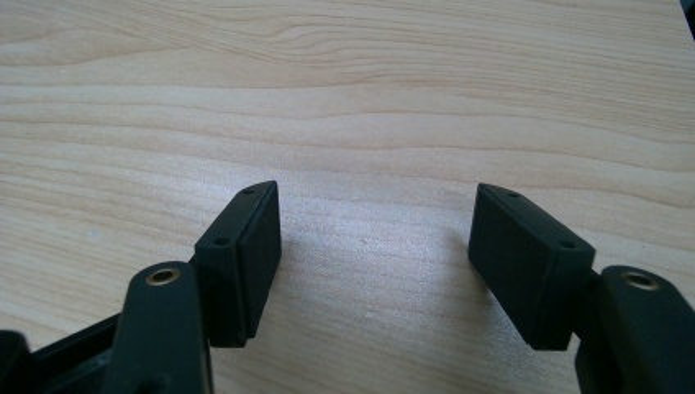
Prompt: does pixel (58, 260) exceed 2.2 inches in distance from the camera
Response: yes

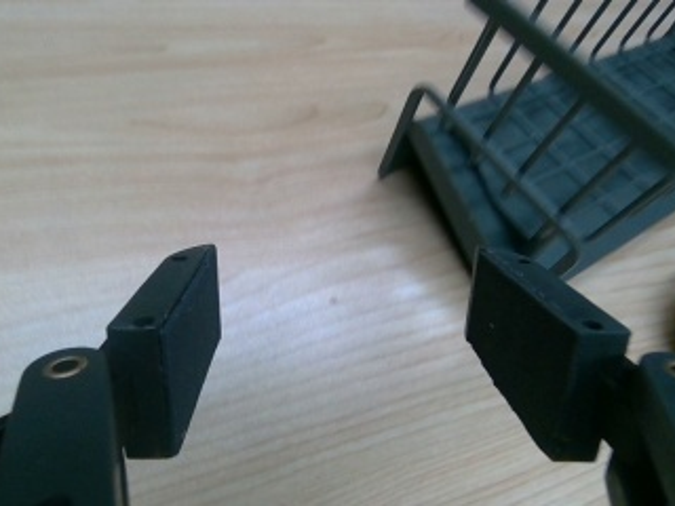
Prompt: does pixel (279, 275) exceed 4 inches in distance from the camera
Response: yes

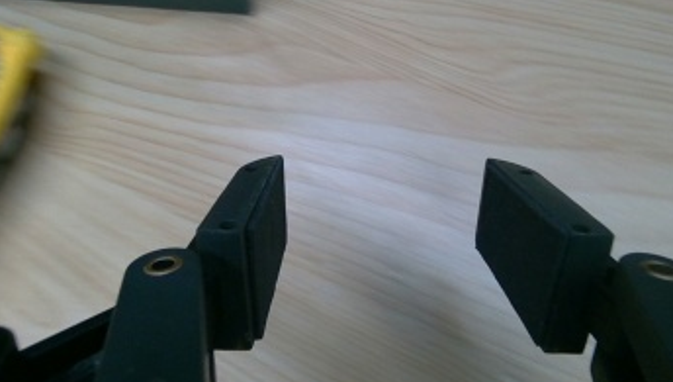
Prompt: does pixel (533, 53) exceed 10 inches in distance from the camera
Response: no

